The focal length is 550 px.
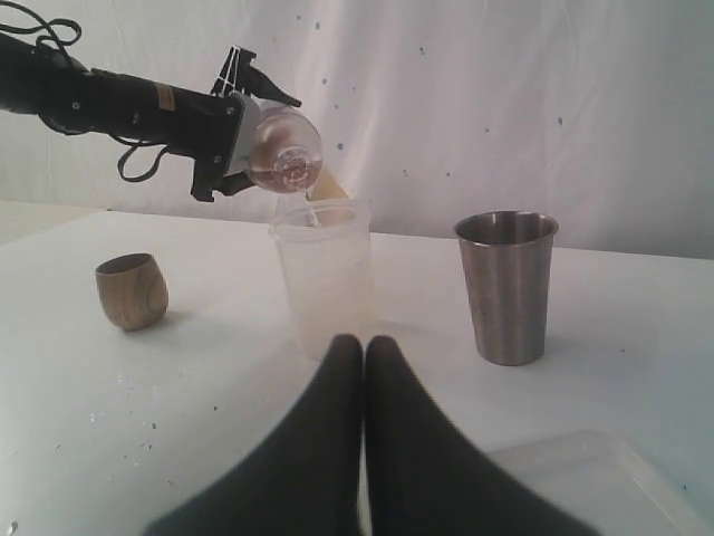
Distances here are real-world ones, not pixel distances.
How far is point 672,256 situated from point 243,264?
0.61 meters

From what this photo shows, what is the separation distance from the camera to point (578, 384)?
1.521ft

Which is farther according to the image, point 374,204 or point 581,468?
point 374,204

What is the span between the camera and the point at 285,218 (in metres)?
0.55

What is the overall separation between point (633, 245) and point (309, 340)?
0.46 metres

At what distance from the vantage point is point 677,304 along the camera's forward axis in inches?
22.30

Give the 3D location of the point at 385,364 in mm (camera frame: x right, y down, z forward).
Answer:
(5, 22, 103)

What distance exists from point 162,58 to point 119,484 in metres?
0.84

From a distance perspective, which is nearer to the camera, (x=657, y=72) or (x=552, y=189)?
(x=657, y=72)

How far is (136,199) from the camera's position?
1.29 metres

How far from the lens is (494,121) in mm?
765

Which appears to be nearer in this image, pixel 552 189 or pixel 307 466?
pixel 307 466

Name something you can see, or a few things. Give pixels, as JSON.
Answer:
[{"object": "clear measuring cup", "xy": [285, 151]}]

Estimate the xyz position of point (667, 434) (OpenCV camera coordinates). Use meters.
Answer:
(0.221, 0.133, 0.395)

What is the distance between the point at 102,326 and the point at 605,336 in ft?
1.98

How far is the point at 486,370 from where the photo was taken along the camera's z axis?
1.648 ft

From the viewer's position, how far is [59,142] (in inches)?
53.06

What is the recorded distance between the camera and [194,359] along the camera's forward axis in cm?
60.2
